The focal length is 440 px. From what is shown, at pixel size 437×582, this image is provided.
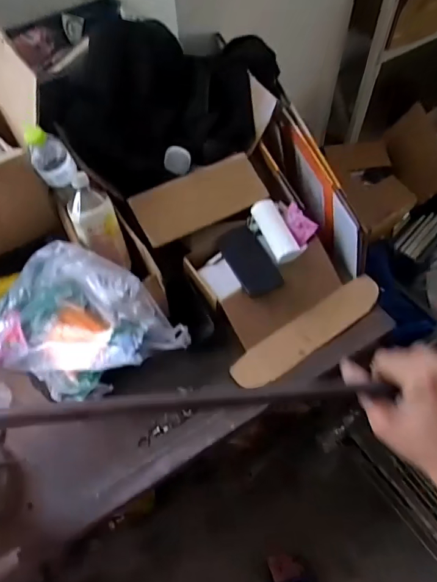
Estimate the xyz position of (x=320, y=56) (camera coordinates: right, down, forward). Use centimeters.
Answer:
(39.5, -91.3, 171.4)

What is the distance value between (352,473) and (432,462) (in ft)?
3.939

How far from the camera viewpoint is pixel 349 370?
42.7 cm

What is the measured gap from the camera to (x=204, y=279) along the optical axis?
874 millimetres

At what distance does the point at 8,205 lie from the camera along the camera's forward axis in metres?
0.851

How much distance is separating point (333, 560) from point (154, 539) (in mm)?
522

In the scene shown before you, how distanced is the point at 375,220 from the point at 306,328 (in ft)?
3.190

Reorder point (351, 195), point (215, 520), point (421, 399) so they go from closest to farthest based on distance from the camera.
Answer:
point (421, 399), point (215, 520), point (351, 195)

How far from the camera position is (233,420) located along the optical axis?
31.05 inches

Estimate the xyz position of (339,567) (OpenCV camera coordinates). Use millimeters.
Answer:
(348, 795, 1265)

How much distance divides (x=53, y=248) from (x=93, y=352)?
0.202m

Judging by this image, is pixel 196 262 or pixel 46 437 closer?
pixel 46 437

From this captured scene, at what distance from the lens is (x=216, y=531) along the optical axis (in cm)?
128.3

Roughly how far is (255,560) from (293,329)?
0.795 meters

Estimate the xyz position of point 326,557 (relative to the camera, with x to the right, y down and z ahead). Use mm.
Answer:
(314, 773, 1278)

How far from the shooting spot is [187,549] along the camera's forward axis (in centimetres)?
126.8

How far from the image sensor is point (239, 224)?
910 millimetres

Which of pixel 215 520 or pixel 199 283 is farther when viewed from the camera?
pixel 215 520

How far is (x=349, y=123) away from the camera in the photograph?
1876mm

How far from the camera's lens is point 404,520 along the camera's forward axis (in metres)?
1.293

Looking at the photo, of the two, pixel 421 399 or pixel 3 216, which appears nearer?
pixel 421 399

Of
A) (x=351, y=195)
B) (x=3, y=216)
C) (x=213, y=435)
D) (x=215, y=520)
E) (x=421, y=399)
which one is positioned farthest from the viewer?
(x=351, y=195)

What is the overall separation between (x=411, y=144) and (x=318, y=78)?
458 mm
